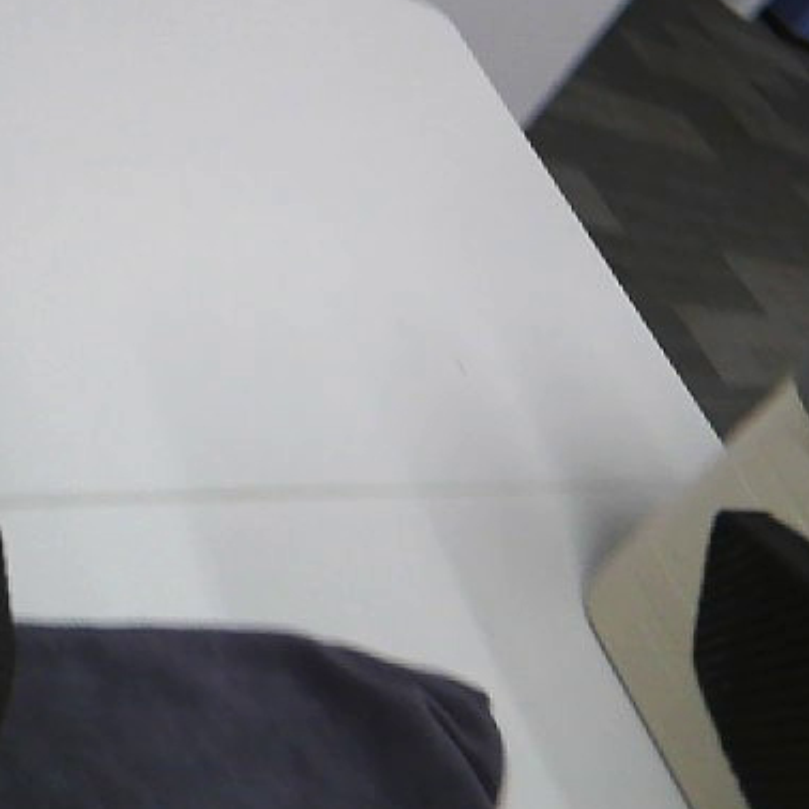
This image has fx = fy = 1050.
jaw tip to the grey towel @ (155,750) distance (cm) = 36.9
